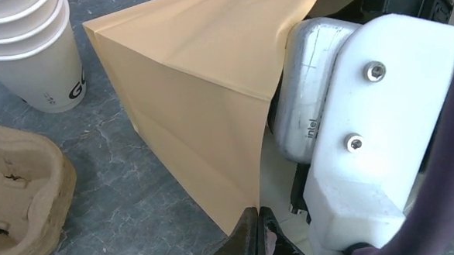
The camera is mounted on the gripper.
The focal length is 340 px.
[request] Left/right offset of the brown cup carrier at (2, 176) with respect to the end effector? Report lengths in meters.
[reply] left: 0.220 m
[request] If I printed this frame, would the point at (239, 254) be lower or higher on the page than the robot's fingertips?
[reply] lower
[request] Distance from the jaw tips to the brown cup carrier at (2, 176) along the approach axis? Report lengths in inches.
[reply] 3.9 in
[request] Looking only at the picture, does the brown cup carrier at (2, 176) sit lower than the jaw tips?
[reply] no
